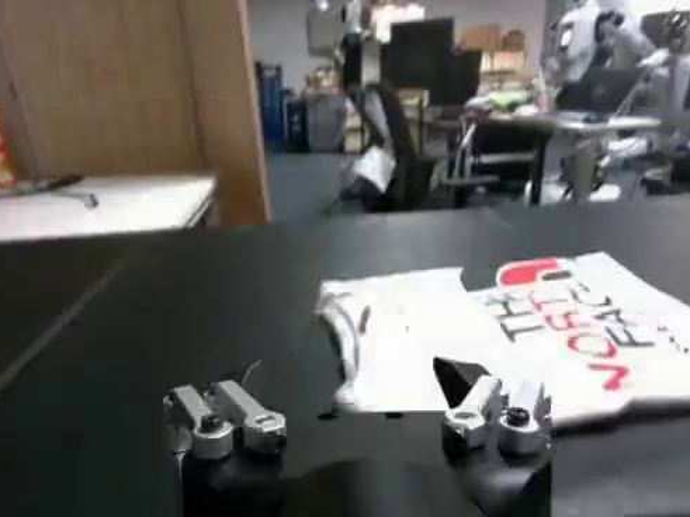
> What's the camera's distance to the surface at (678, 260) in millimetres? Return JSON.
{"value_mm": 544}
> Say which is more distant from the camera: the surface at (77, 86) or the surface at (9, 485). Return JSON.
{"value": "surface at (77, 86)"}
> which one is more distant the surface at (277, 380) or the surface at (89, 458)
Return JSON.
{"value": "surface at (277, 380)"}
